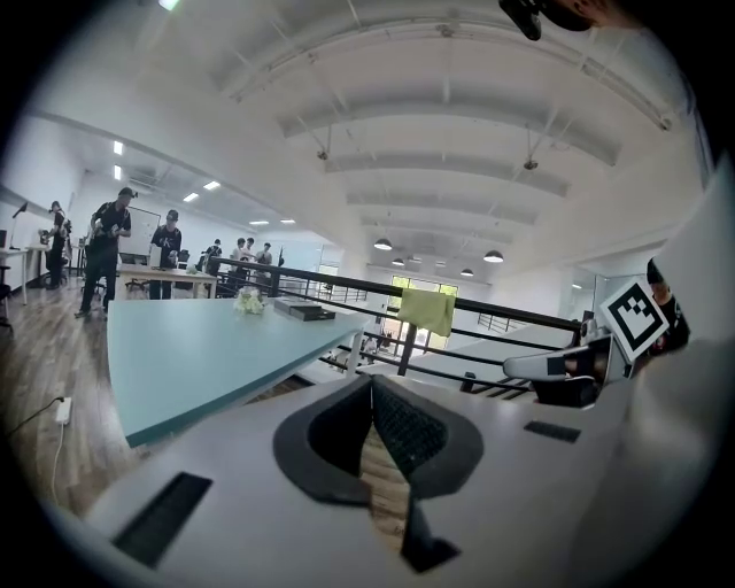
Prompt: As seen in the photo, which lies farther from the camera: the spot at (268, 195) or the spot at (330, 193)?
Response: the spot at (330, 193)

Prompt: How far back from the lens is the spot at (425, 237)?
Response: 6.15 m

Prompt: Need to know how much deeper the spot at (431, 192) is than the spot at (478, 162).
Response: 1.34 m

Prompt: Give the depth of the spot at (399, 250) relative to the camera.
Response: 6.81 m

